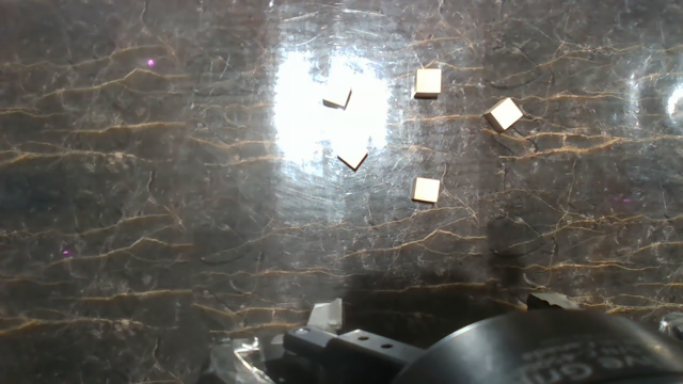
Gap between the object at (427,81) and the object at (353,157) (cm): 6.2
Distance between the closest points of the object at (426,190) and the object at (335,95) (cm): 8.7
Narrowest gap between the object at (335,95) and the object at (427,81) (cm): 5.4
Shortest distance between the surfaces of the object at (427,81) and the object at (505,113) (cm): 4.3
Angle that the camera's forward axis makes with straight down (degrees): 1
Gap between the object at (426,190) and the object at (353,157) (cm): 4.7
